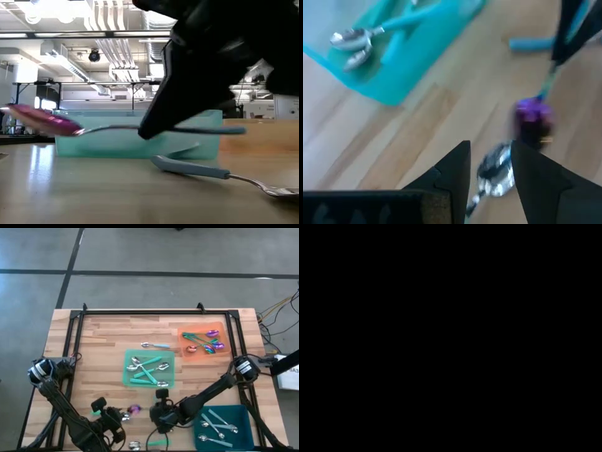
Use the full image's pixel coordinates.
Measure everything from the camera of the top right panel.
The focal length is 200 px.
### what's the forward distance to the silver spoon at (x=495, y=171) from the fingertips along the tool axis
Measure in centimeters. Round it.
8 cm from the fingertips.

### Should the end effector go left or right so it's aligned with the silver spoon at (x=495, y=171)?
From what I can see, right.

